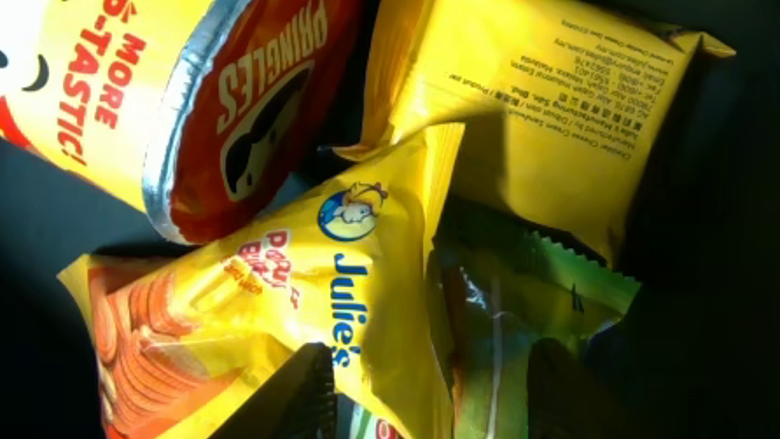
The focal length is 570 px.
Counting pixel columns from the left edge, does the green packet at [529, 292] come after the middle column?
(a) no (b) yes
(b) yes
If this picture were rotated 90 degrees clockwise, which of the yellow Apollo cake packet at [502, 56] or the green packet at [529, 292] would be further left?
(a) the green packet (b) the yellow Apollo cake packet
(a) the green packet
